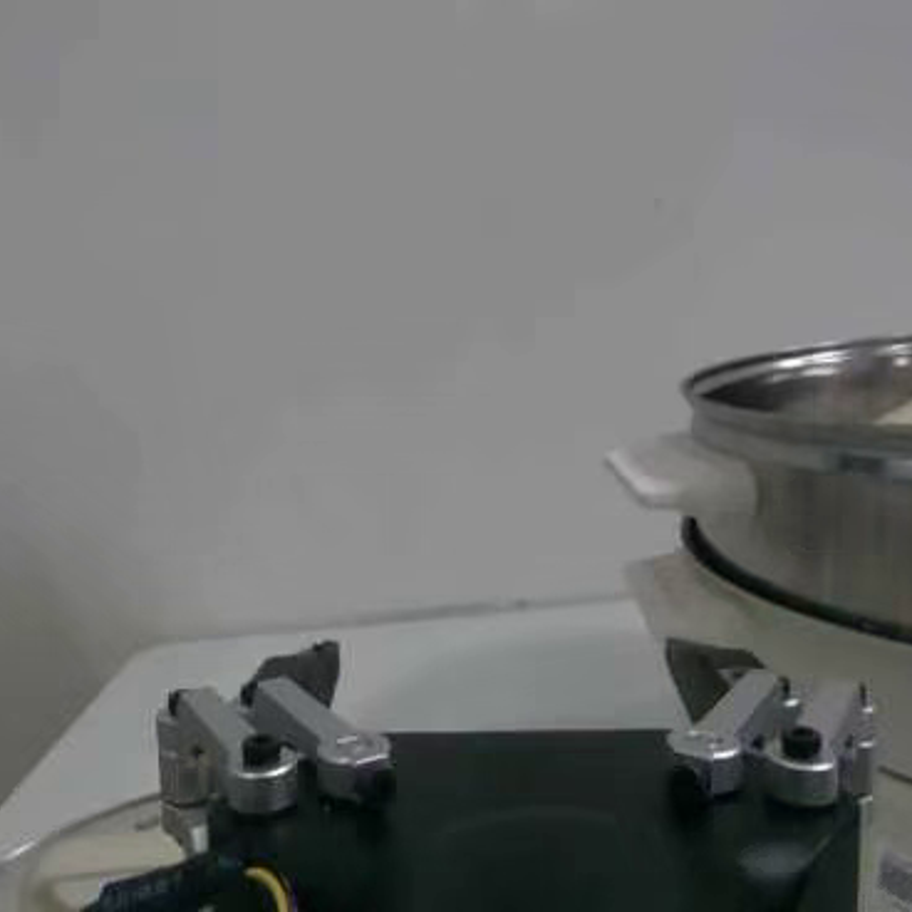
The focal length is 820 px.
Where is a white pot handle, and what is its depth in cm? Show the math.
Position in the image: (672, 474)
Endpoints: (615, 474), (752, 474)
Apparent span = 752 − 615 = 137 px
Actual span ≈ 5.8 cm
Depth = focal length × actual span ÷ apparent span = 820 × 5.8 ÷ 137 = 34.7 cm
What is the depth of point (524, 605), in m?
0.71
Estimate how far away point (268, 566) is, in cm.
71.0
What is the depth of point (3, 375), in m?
0.67
